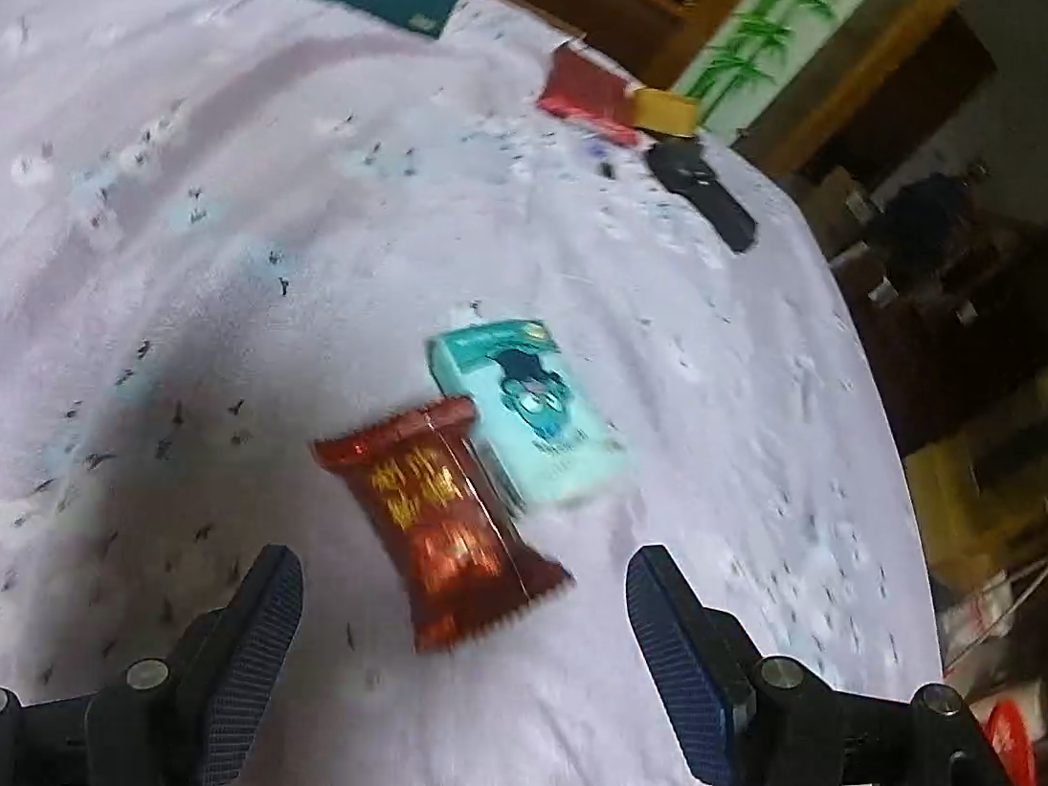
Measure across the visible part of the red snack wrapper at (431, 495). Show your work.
Physical size ~ 6.9 cm
Edge pixels: (390, 417), (497, 620)
Size in the image = sqrt((497 - 390)**2 + (620 - 417)**2) = 229 px
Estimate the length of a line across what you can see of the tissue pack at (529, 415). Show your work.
Physical size ~ 7.5 cm
Edge pixels: (476, 326), (579, 498)
Size in the image = sqrt((579 - 476)**2 + (498 - 326)**2) = 200 px
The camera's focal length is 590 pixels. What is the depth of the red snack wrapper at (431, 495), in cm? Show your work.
Depth = focal length * physical size / size in the image = 590 * 6.9 / 229 = 17.8 cm
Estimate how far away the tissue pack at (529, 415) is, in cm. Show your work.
Depth = focal length * physical size / size in the image = 590 * 7.5 / 200 = 22.1 cm
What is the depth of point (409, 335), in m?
0.232
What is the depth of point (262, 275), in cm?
21.3
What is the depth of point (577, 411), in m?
0.225
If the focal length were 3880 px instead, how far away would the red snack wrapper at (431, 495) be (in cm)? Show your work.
Depth = focal length * physical size / size in the image = 3880 * 6.9 / 229 = 116.9 cm
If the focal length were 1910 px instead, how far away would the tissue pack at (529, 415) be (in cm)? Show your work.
Depth = focal length * physical size / size in the image = 1910 * 7.5 / 200 = 71.6 cm
